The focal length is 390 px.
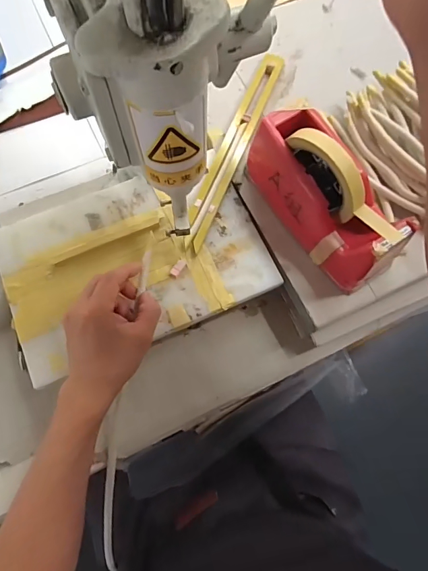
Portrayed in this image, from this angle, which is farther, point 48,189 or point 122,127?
point 48,189

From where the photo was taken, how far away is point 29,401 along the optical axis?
452 millimetres

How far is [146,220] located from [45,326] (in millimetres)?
167

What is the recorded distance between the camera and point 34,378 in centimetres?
41.4

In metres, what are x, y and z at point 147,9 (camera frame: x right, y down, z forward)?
(-0.033, -0.136, 0.189)

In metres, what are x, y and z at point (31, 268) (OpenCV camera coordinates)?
(-0.211, -0.020, 0.446)

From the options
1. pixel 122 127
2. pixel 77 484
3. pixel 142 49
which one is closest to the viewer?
pixel 142 49

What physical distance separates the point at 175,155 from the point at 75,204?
240 millimetres

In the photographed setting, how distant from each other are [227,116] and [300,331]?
0.30m

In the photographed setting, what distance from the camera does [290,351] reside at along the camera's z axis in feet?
1.63

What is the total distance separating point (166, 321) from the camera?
436 millimetres

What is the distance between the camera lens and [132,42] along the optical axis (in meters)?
0.20

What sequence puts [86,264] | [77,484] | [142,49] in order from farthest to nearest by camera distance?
1. [86,264]
2. [77,484]
3. [142,49]

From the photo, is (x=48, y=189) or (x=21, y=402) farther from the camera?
(x=48, y=189)

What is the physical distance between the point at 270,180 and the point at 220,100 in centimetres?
16.4

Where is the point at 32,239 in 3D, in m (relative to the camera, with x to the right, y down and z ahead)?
(-0.217, -0.055, 0.461)

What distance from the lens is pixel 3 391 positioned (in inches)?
18.14

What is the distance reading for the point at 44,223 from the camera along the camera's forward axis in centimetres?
46.8

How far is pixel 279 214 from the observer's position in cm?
46.4

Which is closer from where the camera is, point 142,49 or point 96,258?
point 142,49

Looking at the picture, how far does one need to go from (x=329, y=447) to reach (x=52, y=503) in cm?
42.5

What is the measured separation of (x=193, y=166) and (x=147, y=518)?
51.2cm

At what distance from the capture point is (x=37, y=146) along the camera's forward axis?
57.7 cm
